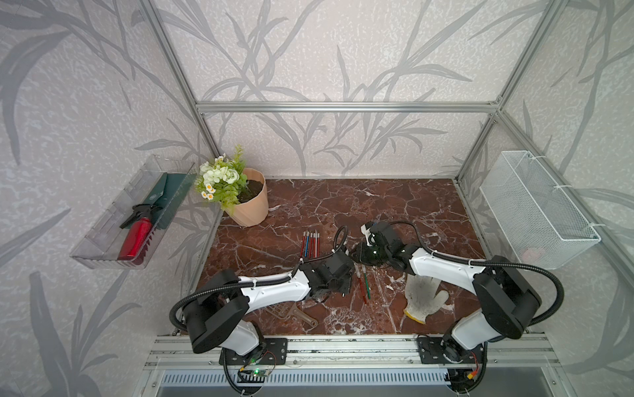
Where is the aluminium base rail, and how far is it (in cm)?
(160, 352), 76.3 cm
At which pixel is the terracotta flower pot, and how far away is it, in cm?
(253, 208), 91.5 cm
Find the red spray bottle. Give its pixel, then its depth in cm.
(134, 242), 58.4 cm
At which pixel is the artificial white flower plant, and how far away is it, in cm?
(222, 177), 80.3 cm
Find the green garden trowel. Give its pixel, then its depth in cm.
(169, 189), 75.4 cm
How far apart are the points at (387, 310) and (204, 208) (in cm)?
85.9
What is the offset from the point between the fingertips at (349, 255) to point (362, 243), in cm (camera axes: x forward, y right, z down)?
-8.9, 3.5, -5.7
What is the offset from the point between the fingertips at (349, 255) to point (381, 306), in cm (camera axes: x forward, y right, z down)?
-3.3, 10.9, 16.9
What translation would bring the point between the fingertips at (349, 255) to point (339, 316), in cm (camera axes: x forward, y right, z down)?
-5.3, -3.7, 19.4
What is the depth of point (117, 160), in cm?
64.1
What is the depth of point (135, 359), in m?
0.70
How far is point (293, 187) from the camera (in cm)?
119.8
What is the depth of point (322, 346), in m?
0.77
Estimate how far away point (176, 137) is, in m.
0.88
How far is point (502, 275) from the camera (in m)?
0.50
